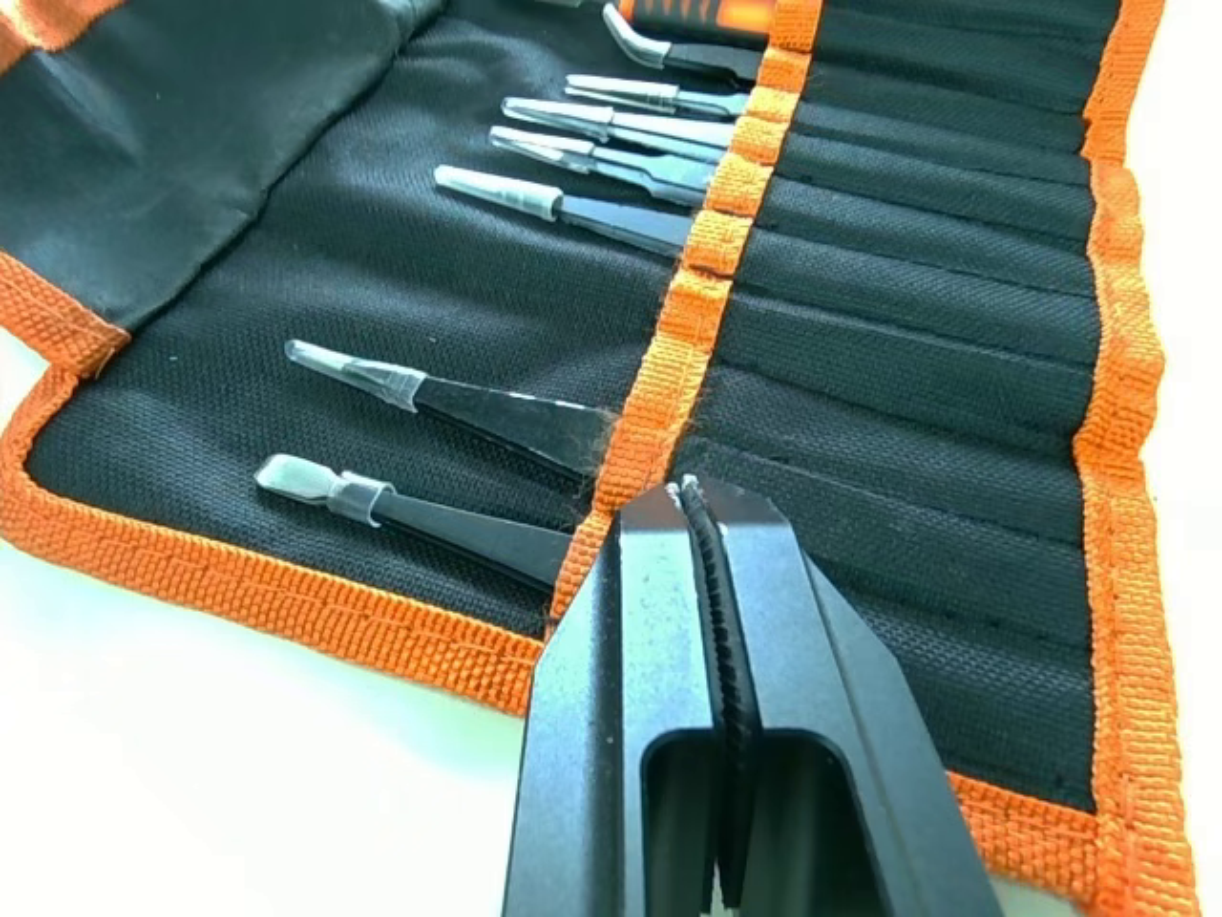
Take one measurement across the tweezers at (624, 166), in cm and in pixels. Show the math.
True span ≈ 4.5 cm
Opposite edges: (489, 135), (706, 186)
Apparent span = √((706 - 489)² + (186 - 135)²) = 223 px
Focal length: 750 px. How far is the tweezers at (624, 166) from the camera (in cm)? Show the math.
Depth = focal length · true span / apparent span = 750 · 4.5 / 223 = 15.1 cm
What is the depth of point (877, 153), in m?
0.149
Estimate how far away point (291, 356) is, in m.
0.122
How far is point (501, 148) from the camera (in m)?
0.148
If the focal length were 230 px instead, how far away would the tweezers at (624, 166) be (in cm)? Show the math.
Depth = focal length · true span / apparent span = 230 · 4.5 / 223 = 4.6 cm
